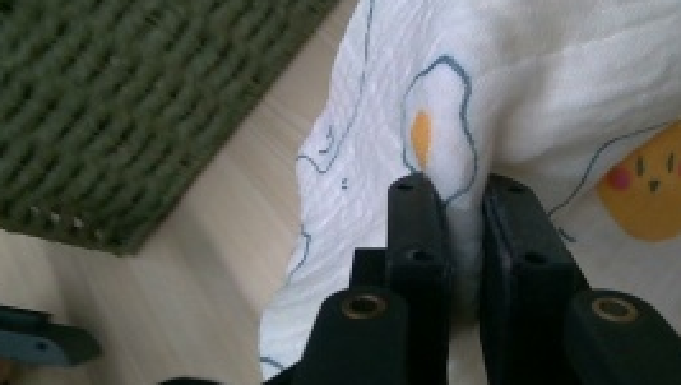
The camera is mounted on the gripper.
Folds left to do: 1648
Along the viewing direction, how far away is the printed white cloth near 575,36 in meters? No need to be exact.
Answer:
0.08 m.
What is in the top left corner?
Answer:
It is a dark green item with a woven texture, like a basket.
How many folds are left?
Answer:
There are 1648 folds left to do.
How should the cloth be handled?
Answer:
Grip a fold of it gently and lift slowly so it doesn't slip or snag.
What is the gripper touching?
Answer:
The gripper is pinching a fold of white fabric with a printed pattern.
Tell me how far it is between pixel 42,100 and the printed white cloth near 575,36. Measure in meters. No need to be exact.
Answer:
0.22 m.
